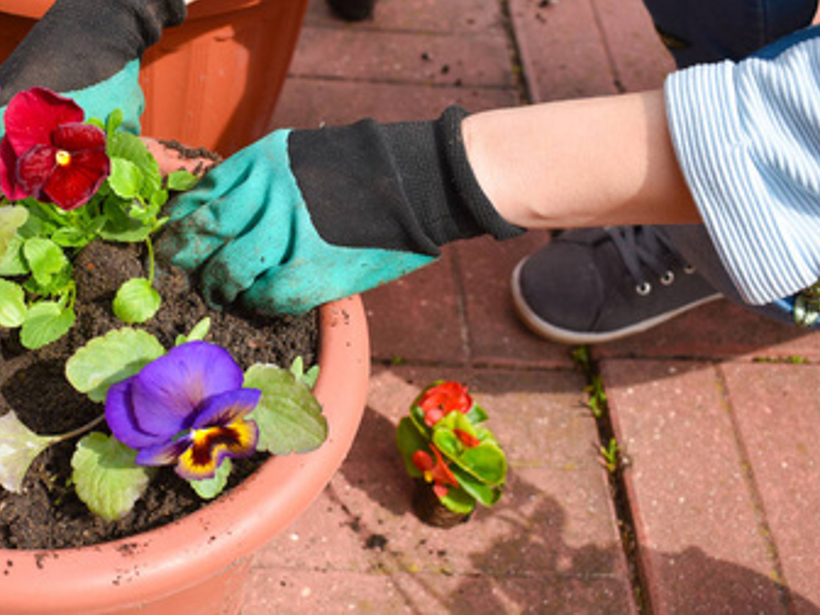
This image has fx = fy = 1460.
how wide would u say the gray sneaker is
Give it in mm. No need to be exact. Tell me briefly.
Looks like 86 millimeters.
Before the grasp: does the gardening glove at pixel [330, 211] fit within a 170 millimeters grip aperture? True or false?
true
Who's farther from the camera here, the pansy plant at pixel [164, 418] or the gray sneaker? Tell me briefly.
The more distant is the gray sneaker.
